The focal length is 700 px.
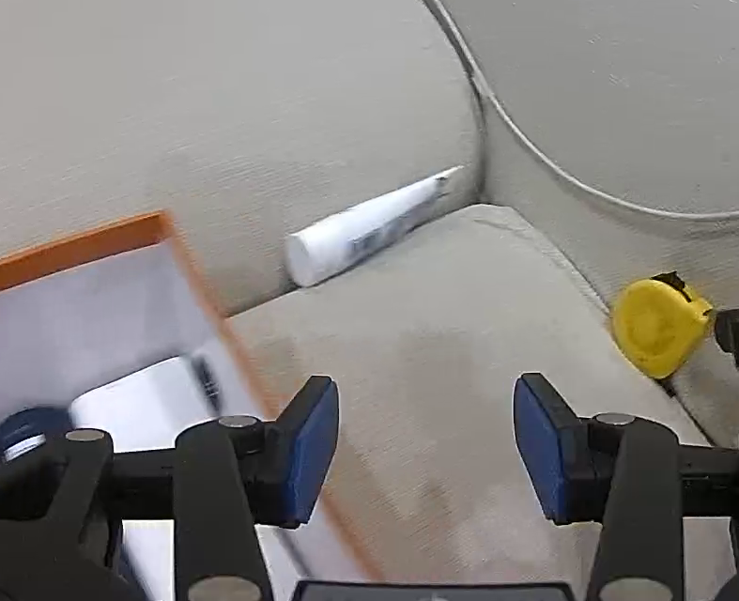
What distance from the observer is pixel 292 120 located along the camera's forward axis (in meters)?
0.39

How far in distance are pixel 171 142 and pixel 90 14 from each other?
10.5cm

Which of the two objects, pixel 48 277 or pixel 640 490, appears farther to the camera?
pixel 48 277

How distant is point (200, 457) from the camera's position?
95 mm

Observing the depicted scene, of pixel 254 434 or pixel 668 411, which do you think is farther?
pixel 668 411

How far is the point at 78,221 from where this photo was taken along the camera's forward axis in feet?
1.07

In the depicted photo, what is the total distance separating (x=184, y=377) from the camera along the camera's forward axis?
276 millimetres

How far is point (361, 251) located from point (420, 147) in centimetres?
7.4

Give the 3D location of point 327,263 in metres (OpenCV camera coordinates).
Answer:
(-0.022, -0.019, 0.369)

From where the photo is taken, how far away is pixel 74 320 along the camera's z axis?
25.6cm

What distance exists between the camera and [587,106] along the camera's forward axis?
1.188ft

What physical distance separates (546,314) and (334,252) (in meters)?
0.12

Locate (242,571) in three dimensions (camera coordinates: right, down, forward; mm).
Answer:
(-14, 29, 70)

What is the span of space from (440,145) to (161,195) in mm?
167

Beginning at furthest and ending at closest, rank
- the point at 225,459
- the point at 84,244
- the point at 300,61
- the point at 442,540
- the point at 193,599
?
the point at 300,61
the point at 442,540
the point at 84,244
the point at 225,459
the point at 193,599

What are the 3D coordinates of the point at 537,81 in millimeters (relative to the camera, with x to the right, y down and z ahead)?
(96, -126, 385)

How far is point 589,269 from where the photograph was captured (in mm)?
382

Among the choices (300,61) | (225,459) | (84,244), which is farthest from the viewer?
(300,61)

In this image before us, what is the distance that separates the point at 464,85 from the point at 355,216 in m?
0.12

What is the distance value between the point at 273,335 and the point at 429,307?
3.33 inches

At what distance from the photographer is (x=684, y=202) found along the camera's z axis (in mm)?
328

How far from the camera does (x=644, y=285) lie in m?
0.33
